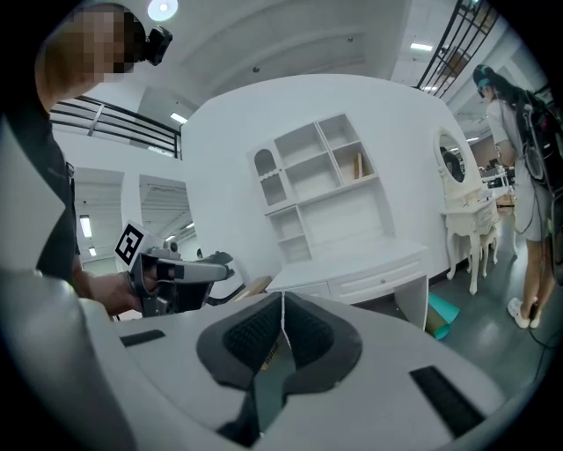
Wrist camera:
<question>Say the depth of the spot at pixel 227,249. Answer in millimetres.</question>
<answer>Roughly 1629 millimeters</answer>
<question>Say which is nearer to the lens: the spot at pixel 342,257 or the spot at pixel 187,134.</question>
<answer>The spot at pixel 342,257</answer>
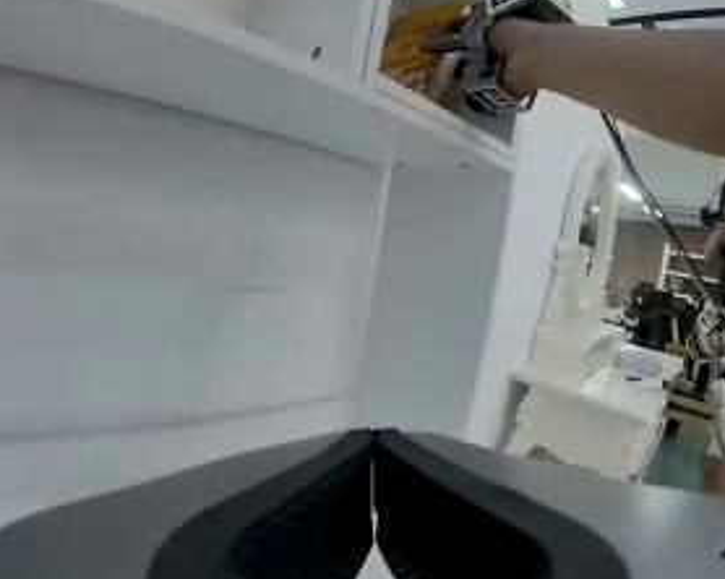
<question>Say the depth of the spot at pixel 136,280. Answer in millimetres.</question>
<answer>Roughly 451 millimeters</answer>
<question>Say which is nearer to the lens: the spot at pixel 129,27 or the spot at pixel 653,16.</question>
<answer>The spot at pixel 129,27</answer>
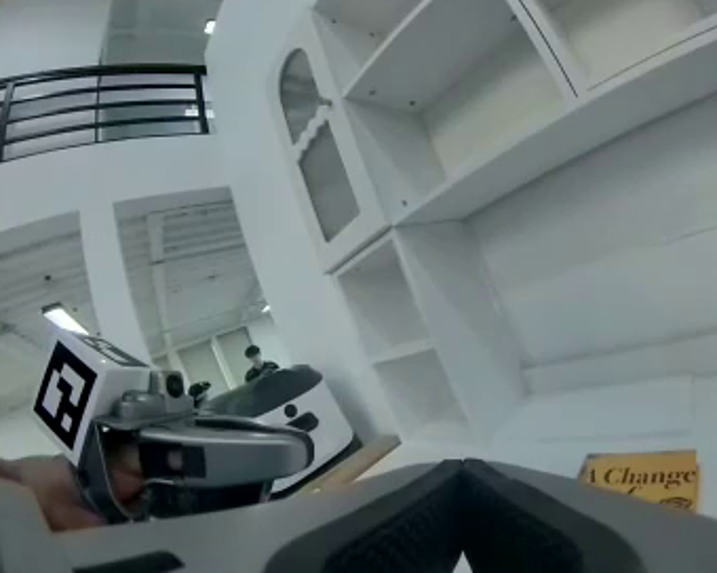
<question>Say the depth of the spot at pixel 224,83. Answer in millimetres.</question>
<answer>Roughly 2078 millimeters</answer>
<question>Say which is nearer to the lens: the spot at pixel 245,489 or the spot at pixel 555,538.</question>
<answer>The spot at pixel 555,538</answer>
